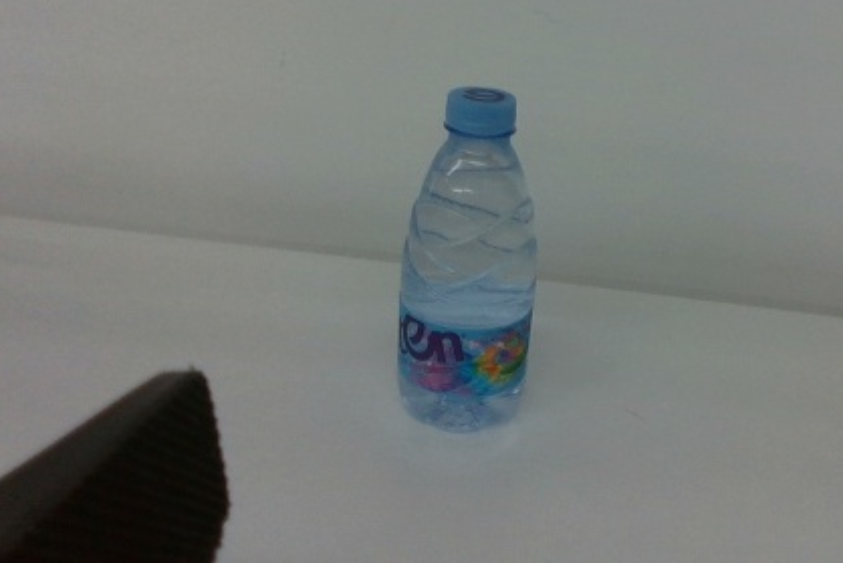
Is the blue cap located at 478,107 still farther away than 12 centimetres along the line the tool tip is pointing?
yep
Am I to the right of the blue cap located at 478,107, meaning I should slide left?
yep
